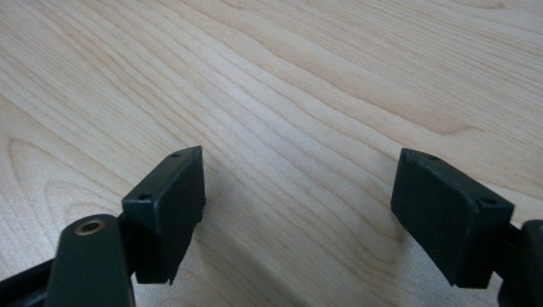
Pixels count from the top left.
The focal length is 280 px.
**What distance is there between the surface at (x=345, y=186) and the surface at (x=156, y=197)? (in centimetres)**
7.4 cm

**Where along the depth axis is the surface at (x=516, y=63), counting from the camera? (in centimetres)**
14.0 cm

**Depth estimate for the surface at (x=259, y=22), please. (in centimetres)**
15.7 cm

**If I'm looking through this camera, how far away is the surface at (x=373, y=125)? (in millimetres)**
124 mm

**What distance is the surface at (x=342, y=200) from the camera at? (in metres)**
0.110 m

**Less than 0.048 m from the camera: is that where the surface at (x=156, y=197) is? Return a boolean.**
false

